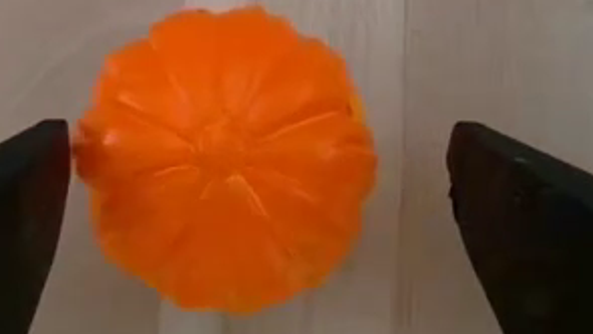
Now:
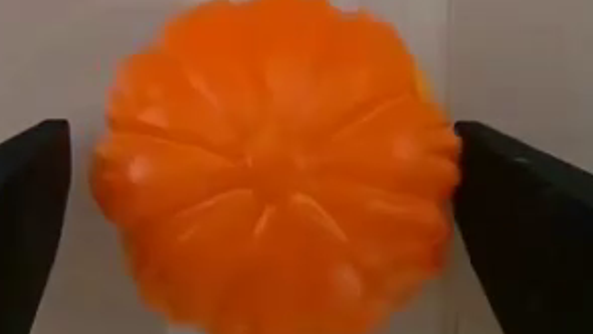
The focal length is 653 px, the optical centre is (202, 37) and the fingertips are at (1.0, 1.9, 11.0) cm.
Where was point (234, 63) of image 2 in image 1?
[201, 63]
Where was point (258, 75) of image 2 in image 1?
[218, 76]
